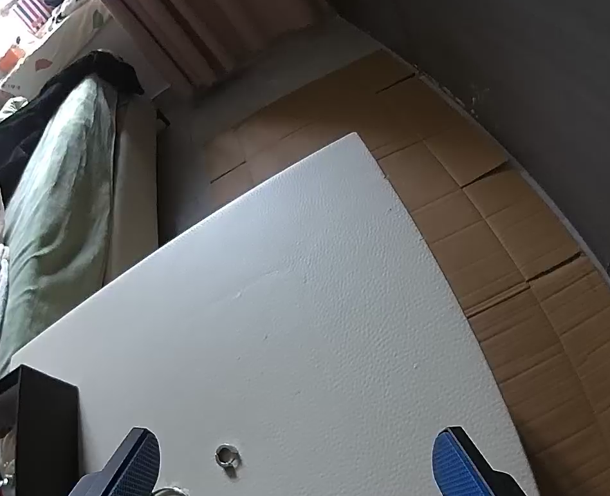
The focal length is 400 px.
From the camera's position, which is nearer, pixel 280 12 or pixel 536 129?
pixel 536 129

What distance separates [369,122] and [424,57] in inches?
9.42

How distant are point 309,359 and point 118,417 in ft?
0.500

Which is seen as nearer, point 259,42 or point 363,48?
point 363,48

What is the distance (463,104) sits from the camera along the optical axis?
866 mm

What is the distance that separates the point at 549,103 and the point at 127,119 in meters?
1.101

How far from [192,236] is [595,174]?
0.563 m

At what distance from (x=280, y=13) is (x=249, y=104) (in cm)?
43.4

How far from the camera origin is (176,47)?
1293 millimetres

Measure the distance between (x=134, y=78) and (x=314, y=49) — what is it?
0.644 m

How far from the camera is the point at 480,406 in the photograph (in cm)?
15.1

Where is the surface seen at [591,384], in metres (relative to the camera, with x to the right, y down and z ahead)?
(0.442, 0.181, 0.465)

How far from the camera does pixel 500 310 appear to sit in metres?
0.596

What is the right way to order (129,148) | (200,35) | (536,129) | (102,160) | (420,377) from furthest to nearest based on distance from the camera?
(200,35), (129,148), (102,160), (536,129), (420,377)

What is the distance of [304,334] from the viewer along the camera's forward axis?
0.214 m

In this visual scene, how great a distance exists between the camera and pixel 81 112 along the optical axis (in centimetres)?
86.3

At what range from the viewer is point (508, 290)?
608 mm

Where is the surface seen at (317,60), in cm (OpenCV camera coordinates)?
(4.7, -66.8, 129.5)

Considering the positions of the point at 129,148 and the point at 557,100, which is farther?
the point at 129,148

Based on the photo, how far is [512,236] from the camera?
658 mm

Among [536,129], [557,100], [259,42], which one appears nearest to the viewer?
[557,100]

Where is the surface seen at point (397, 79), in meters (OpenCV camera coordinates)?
(0.264, -0.495, 1.055)

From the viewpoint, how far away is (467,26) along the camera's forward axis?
2.059 feet
